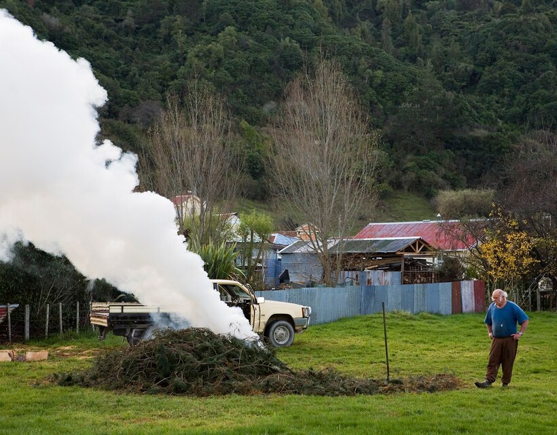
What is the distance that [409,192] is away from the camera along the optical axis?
244 ft

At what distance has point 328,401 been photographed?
1105cm

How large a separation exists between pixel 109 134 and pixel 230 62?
27140 mm

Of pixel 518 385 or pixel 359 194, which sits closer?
pixel 518 385

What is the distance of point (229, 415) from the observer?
32.6 feet

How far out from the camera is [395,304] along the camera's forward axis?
95.6 feet

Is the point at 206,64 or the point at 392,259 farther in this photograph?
the point at 206,64

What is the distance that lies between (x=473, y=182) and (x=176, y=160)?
1958 inches

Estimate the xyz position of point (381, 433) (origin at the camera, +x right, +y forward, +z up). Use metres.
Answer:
(1.31, 8.79, -2.75)

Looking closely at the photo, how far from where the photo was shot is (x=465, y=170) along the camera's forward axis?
253 feet

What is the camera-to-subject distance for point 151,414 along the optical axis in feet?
33.2

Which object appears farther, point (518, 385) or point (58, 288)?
point (58, 288)

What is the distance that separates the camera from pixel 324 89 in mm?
33031

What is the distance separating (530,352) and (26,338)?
14250 millimetres

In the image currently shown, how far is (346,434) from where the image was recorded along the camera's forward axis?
28.5 ft

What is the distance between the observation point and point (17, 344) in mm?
19672

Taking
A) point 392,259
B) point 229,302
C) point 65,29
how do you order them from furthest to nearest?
point 65,29
point 392,259
point 229,302

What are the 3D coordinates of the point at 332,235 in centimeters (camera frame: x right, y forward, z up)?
(287, 3669, -96)

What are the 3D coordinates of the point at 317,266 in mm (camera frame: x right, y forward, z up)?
(2605, 46000, -3240)

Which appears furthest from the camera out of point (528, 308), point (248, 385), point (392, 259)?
point (392, 259)

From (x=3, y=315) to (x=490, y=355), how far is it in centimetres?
1385

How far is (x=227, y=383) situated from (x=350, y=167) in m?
23.0

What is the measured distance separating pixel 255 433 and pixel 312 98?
85.9 ft
